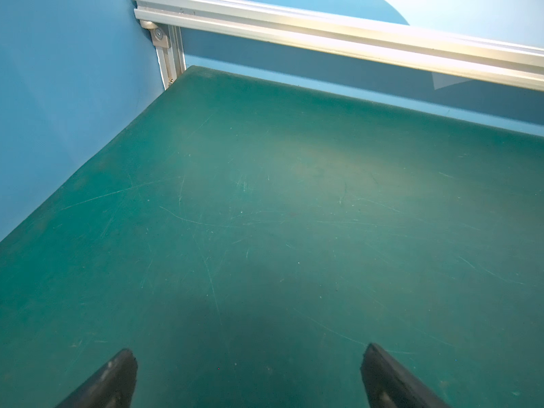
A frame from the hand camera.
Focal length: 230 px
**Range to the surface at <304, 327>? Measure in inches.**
6.2

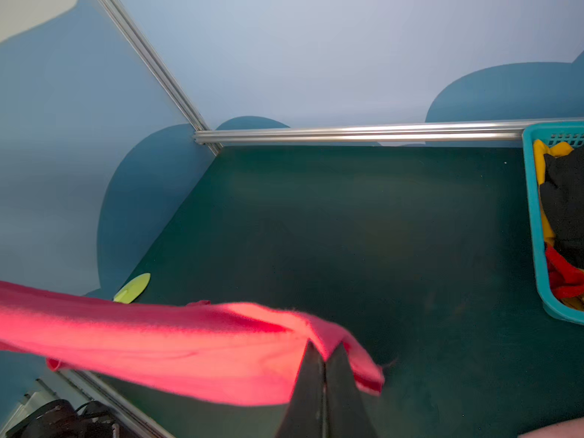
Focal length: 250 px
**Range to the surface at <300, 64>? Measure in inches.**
23.3

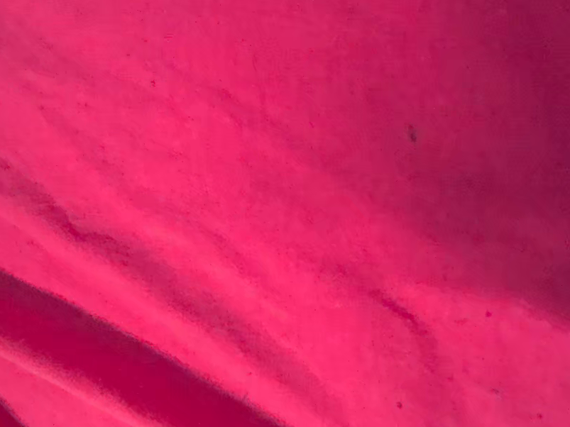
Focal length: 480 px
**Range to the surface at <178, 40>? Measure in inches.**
5.1

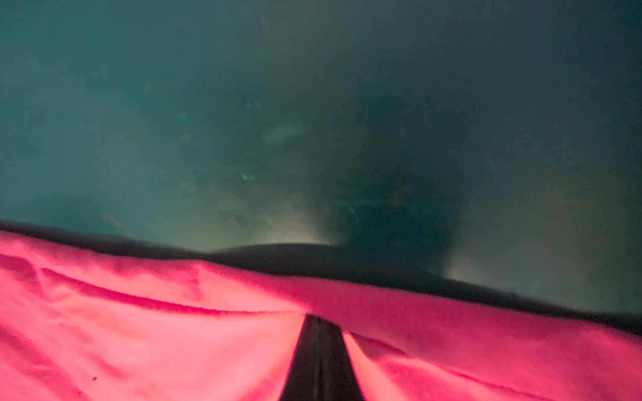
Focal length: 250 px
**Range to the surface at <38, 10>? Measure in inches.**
3.1

